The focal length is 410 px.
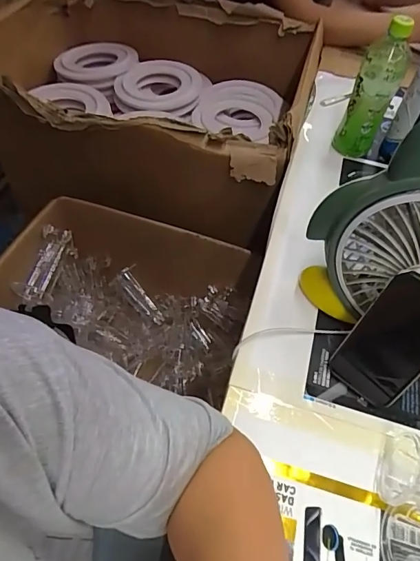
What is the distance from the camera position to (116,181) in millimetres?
910

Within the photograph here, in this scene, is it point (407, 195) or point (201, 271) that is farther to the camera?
point (201, 271)

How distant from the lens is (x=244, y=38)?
951 mm

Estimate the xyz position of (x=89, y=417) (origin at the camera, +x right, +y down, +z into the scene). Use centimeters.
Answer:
(-6.9, 7.8, 23.7)

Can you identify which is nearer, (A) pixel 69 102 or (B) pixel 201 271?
(B) pixel 201 271

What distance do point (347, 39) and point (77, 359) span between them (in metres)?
1.03

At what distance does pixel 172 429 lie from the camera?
0.29 meters

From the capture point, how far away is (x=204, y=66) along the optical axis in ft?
3.55

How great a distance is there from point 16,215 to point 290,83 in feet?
3.73

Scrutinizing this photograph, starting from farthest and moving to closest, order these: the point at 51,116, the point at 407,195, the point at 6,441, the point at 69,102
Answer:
the point at 69,102
the point at 51,116
the point at 407,195
the point at 6,441

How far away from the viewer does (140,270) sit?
2.777 ft

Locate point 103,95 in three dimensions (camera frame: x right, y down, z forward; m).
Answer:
(-0.237, -0.412, 0.923)

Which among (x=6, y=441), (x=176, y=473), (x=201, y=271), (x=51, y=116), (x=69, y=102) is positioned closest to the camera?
(x=6, y=441)

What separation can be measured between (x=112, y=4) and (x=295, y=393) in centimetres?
99.7

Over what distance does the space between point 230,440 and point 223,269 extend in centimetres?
48.2

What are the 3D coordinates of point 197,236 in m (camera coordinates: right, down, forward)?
(-0.023, -0.080, 0.753)

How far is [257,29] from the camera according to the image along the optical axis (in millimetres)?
913

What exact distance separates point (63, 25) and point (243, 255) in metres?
0.74

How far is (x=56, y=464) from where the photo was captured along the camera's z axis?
225 mm

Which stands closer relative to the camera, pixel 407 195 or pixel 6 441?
pixel 6 441

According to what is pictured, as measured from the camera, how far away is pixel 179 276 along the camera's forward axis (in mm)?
834

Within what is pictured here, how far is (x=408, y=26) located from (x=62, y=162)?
0.70 meters

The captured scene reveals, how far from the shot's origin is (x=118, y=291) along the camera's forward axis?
2.856 feet
